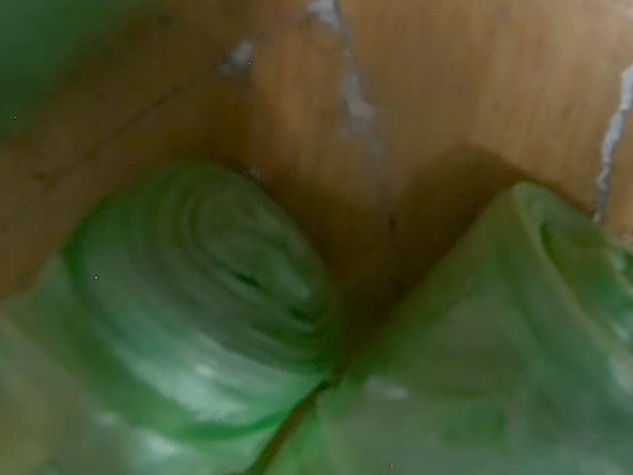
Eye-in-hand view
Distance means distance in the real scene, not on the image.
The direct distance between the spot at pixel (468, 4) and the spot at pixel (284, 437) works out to 7cm.
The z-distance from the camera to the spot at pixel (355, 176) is 10cm.
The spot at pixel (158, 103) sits 10cm from the camera.
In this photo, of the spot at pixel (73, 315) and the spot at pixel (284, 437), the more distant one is the spot at pixel (284, 437).
